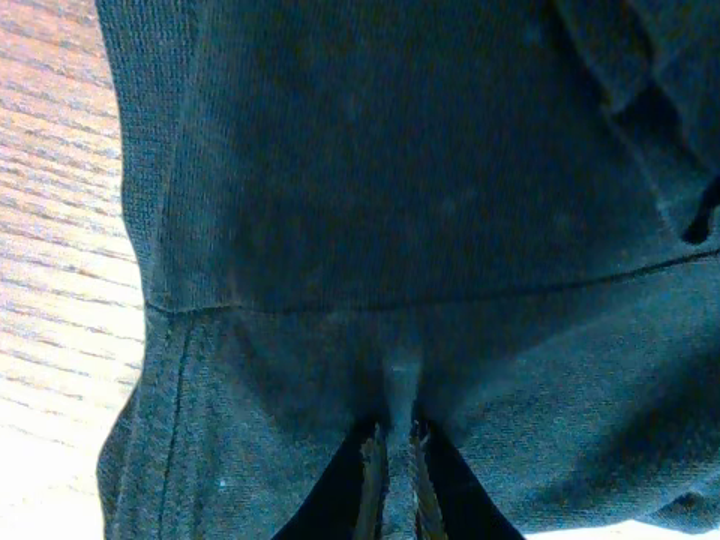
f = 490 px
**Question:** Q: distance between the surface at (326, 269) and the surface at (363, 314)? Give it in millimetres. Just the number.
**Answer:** 12

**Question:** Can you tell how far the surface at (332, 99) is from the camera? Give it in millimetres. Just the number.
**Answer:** 80

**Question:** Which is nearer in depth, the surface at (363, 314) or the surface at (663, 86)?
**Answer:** surface at (663, 86)

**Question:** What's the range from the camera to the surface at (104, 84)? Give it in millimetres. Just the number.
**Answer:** 84

